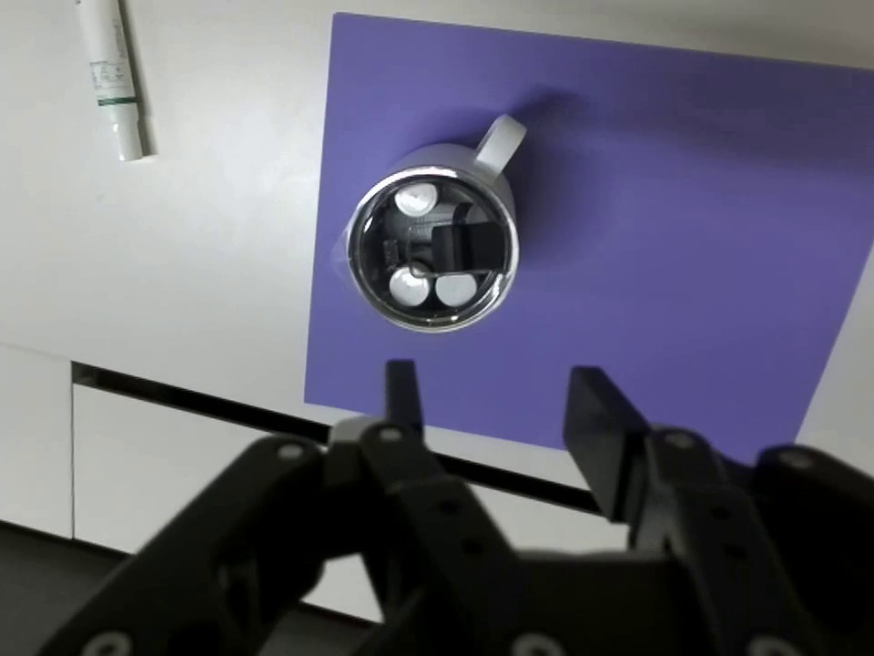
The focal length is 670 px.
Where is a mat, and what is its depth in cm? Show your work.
Pixel: (680, 273)
Edges: (317, 216), (860, 275)
Size in pixels = √((860 - 317)² + (275 - 216)²) = 546 px
True size ≈ 32.8 cm
Depth = focal length · true size / size in pixels = 670 · 32.8 / 546 = 40.2 cm
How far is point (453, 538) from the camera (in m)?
0.091
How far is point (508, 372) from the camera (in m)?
0.456
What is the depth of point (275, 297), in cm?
46.5
